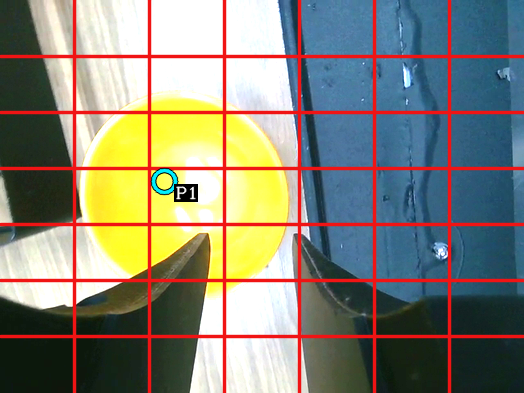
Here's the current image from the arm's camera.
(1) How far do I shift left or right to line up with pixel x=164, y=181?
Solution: I'd say 5.5 cm left.
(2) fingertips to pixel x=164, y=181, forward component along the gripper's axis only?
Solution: Roughly 5.5 cm.
